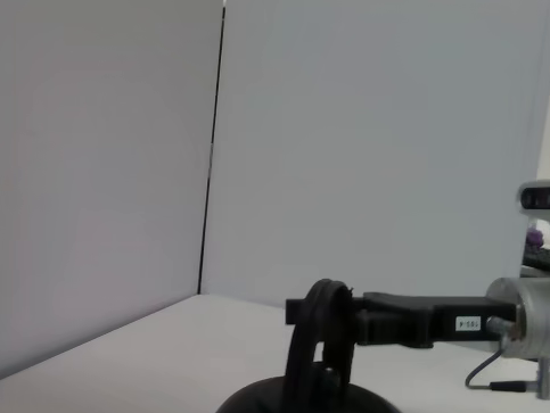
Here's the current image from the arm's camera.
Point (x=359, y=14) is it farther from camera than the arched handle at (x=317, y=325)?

Yes.

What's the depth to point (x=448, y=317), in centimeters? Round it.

Approximately 47 cm.

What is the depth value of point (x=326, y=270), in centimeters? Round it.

Approximately 89 cm.

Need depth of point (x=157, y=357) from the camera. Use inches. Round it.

Approximately 27 in.

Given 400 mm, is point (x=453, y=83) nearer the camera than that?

No.

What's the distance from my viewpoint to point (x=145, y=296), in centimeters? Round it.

Approximately 82 cm.

